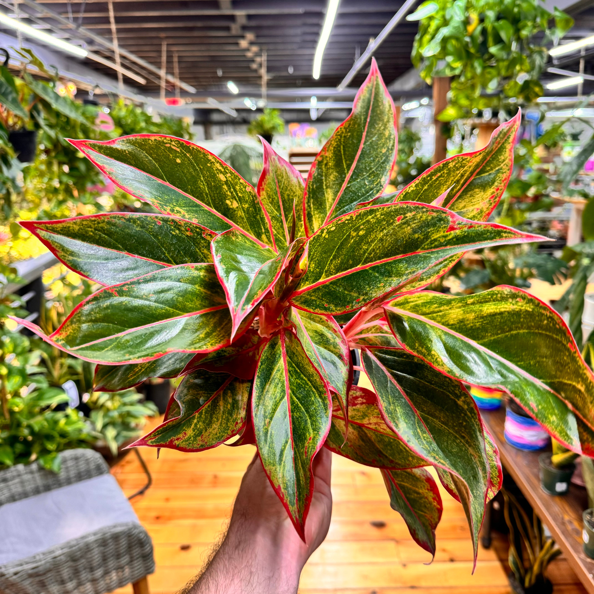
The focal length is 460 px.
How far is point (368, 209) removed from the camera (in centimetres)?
38

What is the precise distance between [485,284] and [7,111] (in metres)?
2.21

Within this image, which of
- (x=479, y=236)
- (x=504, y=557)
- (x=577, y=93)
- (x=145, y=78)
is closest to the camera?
(x=479, y=236)

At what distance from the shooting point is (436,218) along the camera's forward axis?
1.19 ft

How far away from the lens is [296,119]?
19.4m

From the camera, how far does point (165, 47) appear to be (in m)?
8.75

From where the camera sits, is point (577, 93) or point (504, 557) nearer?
point (504, 557)

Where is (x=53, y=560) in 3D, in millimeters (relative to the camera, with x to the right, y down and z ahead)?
(-770, 832, 1445)

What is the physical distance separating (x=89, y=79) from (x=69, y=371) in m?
4.08

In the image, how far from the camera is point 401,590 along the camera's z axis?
7.02ft

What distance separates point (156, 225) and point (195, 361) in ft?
0.47

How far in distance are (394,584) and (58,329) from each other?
7.71 ft

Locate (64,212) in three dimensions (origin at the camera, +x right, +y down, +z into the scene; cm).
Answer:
(-139, -51, 275)

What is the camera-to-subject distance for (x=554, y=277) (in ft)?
8.54

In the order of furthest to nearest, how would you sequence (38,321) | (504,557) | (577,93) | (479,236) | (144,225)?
(577,93) > (38,321) > (504,557) > (144,225) > (479,236)

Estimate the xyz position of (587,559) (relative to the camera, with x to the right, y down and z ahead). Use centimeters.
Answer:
(78, 70, 123)

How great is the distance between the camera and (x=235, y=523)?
632 mm

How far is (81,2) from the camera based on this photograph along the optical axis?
6055mm

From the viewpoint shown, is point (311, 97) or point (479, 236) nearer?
point (479, 236)

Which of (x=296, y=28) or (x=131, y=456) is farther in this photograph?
(x=296, y=28)

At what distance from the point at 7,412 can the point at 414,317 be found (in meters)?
2.24

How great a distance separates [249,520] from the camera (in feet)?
2.02

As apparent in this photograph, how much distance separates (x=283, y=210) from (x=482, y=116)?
2534 millimetres
